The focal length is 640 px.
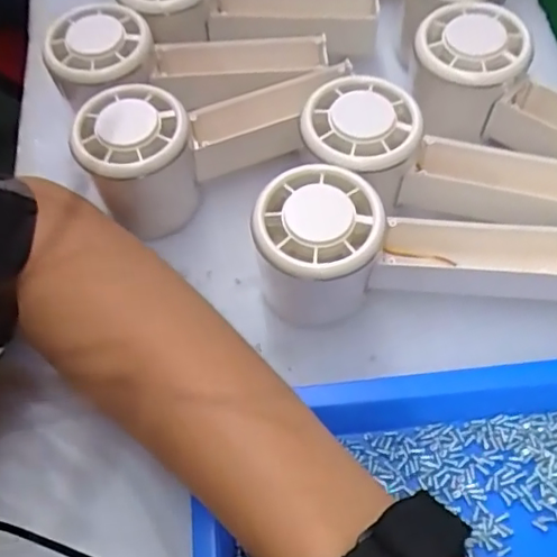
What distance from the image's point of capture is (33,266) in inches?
10.24

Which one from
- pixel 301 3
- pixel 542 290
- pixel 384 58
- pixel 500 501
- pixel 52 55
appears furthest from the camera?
pixel 384 58

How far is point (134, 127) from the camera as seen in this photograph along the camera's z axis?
1.008 ft

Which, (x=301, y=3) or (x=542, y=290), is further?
(x=301, y=3)

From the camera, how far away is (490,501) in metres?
0.271

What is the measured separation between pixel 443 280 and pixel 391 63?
19.3 cm

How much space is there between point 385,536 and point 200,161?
0.215 m

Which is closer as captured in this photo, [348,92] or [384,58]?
[348,92]

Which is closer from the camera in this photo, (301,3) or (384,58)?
(301,3)

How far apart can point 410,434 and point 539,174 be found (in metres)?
0.145

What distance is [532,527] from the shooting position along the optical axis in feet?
0.874

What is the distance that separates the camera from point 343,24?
1.234 feet

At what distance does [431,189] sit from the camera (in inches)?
12.82

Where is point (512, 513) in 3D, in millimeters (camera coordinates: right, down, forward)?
(99, 99, 269)

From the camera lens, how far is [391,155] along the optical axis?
299 millimetres

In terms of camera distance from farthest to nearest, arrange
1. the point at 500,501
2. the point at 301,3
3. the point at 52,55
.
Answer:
the point at 301,3, the point at 52,55, the point at 500,501

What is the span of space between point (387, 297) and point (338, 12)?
0.176 metres

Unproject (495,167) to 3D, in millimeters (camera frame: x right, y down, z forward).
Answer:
(109, -55, 330)

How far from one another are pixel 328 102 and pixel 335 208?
63 mm

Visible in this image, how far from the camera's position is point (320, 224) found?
0.283m

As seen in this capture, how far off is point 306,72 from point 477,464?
8.57 inches

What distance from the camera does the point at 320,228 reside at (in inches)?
11.10

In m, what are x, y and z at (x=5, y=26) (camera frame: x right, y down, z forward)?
(-0.413, -0.379, 0.985)
